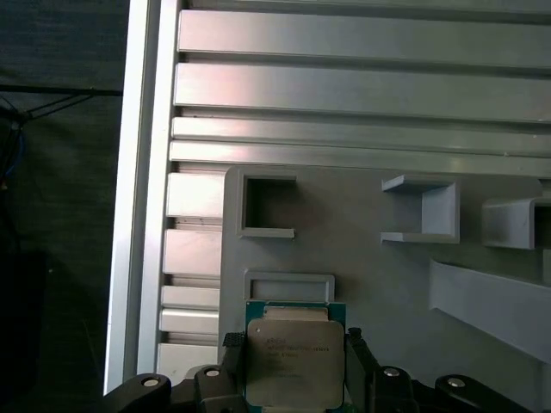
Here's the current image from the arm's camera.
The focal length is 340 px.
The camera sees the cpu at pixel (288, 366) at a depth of 14.7 cm.
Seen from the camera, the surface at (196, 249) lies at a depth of 24.0 cm.
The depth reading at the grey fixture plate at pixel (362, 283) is 23.0 cm.
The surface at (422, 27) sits 24.4 cm from the camera.
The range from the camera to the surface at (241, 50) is 24.5 cm.
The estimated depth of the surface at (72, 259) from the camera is 110.0 cm.
